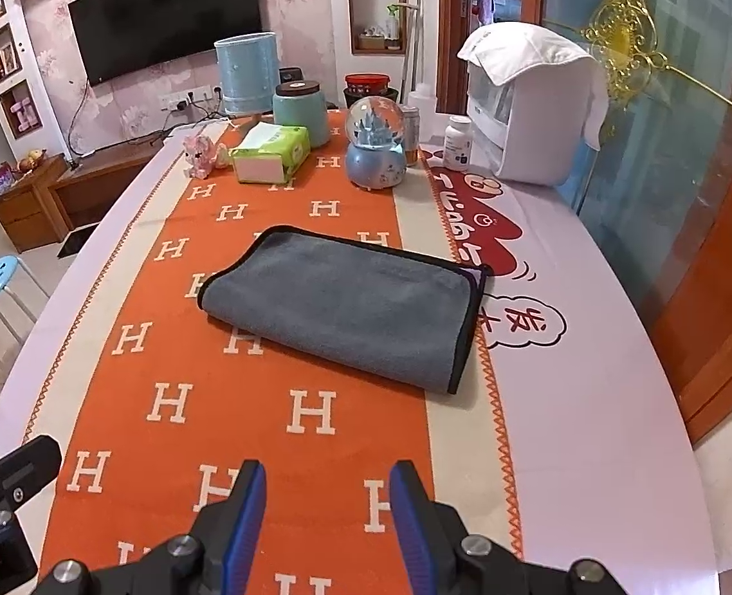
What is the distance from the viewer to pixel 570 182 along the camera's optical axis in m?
0.692

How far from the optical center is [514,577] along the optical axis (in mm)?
62

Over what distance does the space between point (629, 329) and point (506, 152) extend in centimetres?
36.2

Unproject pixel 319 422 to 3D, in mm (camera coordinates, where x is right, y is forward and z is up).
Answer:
(-42, 344, -113)

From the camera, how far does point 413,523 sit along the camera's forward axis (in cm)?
8.5

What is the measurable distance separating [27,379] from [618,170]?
1090 mm

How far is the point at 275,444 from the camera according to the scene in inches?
12.86

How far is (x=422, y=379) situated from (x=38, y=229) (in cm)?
267.5

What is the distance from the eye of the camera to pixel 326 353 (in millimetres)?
385

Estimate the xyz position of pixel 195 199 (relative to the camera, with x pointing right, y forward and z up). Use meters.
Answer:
(-0.296, 0.644, 0.186)

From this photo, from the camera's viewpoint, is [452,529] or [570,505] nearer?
[452,529]

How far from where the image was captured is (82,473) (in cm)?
28.7

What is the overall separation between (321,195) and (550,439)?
0.490m

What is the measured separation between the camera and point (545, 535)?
266 millimetres

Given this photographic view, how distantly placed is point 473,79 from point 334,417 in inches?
28.43

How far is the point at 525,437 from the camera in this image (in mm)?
335

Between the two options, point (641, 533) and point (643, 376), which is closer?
point (641, 533)

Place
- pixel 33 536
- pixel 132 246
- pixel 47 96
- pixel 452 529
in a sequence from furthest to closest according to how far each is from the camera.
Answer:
pixel 47 96, pixel 132 246, pixel 33 536, pixel 452 529

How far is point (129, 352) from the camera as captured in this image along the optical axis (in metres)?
0.399

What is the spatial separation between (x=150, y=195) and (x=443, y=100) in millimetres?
1359

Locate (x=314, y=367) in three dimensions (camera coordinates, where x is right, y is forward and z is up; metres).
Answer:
(-0.051, 0.388, -0.070)

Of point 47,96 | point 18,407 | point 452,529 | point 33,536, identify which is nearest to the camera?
point 452,529

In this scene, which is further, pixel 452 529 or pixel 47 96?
pixel 47 96
